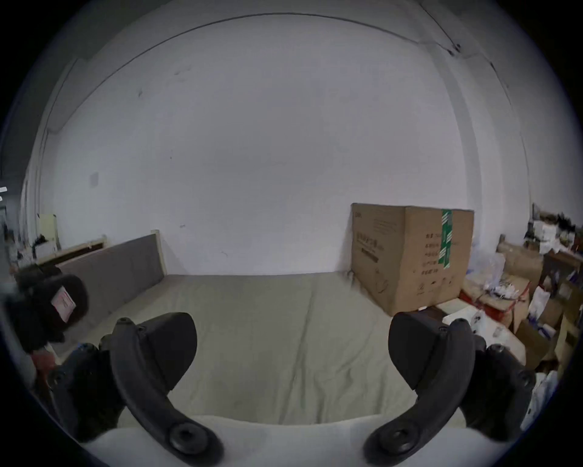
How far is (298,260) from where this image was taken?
1.224 metres

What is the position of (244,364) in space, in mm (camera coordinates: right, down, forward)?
(-155, 434, 455)

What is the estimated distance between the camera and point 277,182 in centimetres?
112.7

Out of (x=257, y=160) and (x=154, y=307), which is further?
(x=257, y=160)

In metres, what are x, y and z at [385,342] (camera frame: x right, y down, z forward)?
(0.353, 0.407, 0.502)

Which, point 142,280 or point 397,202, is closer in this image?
point 142,280

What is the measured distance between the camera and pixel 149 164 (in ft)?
3.445

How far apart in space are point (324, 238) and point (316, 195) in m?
0.308

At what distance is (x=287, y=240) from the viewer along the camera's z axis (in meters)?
1.198

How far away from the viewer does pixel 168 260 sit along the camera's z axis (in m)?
1.197

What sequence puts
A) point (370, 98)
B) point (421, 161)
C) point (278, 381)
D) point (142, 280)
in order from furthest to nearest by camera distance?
point (421, 161) → point (370, 98) → point (142, 280) → point (278, 381)

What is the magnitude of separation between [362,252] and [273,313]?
0.649m

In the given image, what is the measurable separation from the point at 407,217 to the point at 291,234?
77.2 cm

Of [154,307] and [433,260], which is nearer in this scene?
[433,260]

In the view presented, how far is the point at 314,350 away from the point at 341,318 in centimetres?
23.1

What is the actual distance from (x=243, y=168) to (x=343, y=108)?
0.864 metres

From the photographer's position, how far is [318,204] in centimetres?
116.3

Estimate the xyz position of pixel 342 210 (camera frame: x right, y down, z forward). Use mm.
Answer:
(361, -164, 1174)

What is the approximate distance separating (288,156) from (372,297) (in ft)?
3.349

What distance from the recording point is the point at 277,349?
1.742 ft

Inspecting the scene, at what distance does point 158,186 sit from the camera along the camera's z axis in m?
1.090

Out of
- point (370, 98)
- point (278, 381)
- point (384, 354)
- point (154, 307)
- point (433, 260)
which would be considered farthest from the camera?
point (370, 98)

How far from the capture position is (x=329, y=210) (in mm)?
1172
